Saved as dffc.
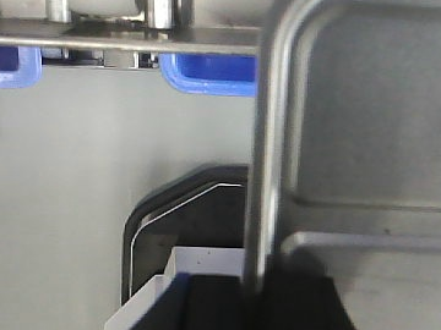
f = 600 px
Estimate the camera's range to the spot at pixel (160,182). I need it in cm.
97.0 centimeters
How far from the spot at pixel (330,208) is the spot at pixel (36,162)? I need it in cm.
90.1 centimeters
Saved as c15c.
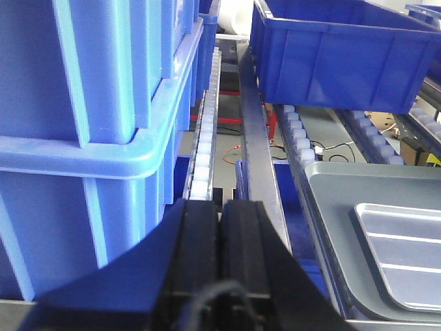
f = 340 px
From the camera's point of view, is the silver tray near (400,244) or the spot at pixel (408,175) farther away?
the spot at pixel (408,175)
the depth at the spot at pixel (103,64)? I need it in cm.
20.5 centimeters
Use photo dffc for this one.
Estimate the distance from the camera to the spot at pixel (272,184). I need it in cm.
11.5 centimeters
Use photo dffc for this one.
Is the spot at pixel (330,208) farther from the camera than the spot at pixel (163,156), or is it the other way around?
the spot at pixel (163,156)
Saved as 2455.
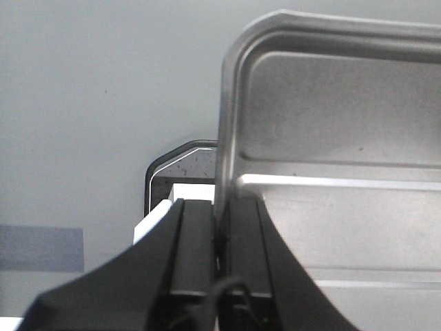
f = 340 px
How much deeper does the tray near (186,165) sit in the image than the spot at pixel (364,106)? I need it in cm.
105.2 centimeters
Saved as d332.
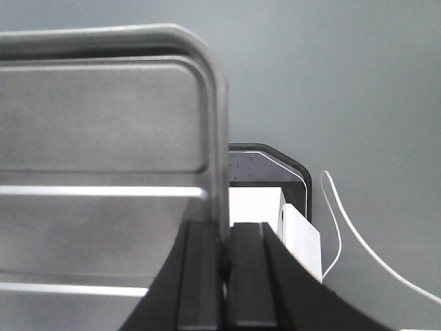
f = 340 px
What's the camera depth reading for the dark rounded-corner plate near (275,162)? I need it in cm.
83.6 centimeters
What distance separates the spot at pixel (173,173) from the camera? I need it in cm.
12.8 centimeters
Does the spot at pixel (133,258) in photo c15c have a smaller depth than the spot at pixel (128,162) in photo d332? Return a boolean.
true
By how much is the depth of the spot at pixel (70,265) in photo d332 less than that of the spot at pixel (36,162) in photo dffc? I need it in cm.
81.7 centimeters
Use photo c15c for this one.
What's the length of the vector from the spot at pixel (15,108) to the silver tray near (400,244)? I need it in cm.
38.8 centimeters
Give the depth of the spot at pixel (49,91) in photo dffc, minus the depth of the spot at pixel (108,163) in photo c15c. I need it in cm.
73.7 centimeters
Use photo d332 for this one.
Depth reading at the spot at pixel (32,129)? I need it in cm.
13.2 centimeters
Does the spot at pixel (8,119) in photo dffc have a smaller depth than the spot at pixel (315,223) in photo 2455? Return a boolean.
false
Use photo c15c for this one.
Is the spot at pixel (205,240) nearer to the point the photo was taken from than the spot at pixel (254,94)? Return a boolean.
true
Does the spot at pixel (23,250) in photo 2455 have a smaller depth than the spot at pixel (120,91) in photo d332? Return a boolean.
false
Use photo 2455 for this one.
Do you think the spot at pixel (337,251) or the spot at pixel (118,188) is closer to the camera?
the spot at pixel (337,251)
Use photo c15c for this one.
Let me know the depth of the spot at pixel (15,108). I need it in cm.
21.5 centimeters
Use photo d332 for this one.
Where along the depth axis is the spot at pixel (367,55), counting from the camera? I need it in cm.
93.3 centimeters
